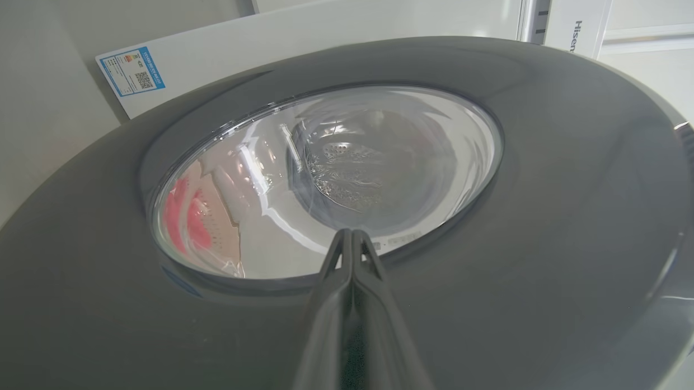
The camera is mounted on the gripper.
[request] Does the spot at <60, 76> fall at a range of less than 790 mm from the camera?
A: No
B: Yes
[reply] B
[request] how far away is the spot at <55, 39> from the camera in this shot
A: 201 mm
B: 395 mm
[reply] B
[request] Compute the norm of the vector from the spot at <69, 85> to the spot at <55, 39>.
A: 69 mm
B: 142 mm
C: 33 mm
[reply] A
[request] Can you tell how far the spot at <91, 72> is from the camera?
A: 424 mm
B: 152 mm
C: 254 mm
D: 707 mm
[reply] A
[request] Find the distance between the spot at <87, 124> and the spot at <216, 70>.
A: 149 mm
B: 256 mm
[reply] B
